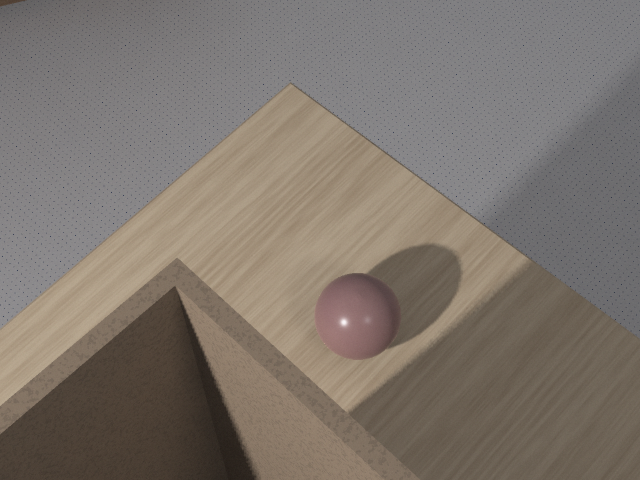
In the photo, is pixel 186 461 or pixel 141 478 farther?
pixel 186 461

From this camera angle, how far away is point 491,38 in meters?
1.65

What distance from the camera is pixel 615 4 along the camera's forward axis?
168.6 centimetres

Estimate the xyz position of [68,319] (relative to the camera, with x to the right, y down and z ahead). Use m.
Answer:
(-0.121, 0.038, 0.505)

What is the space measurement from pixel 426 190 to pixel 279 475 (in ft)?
0.80

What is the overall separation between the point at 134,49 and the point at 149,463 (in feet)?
4.55

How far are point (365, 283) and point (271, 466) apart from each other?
15.7cm

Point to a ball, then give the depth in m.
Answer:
[357, 316], 0.463 m

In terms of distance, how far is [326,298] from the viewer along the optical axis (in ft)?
1.55

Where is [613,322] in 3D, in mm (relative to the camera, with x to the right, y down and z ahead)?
(140, 39, 502)

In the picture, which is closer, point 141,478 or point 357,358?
point 141,478

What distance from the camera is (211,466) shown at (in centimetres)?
38.0

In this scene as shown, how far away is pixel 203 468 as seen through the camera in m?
0.37

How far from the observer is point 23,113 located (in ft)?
5.20

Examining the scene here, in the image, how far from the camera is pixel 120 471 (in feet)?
1.04

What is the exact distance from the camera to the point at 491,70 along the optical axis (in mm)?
1620

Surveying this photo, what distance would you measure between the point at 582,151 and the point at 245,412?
1318 millimetres

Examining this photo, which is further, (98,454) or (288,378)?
(98,454)
